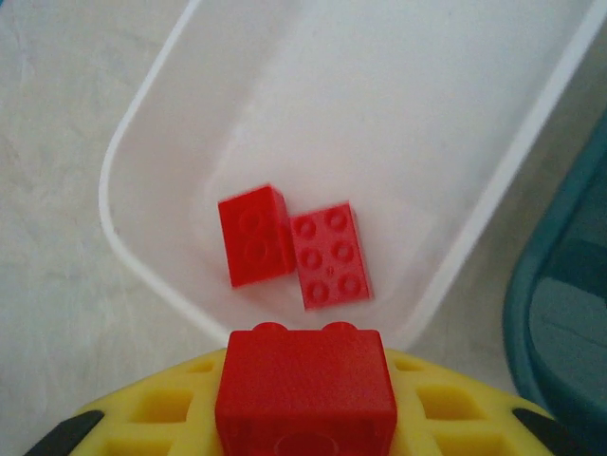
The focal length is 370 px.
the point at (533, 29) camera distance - 7.4 inches.
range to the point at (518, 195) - 7.0 inches.
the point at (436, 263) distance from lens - 7.2 inches.
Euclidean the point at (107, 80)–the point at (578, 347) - 13.2 inches.
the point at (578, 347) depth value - 6.2 inches.
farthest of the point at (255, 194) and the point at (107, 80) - The point at (107, 80).
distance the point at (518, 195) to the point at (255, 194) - 5.1 inches.
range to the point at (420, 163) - 7.6 inches.
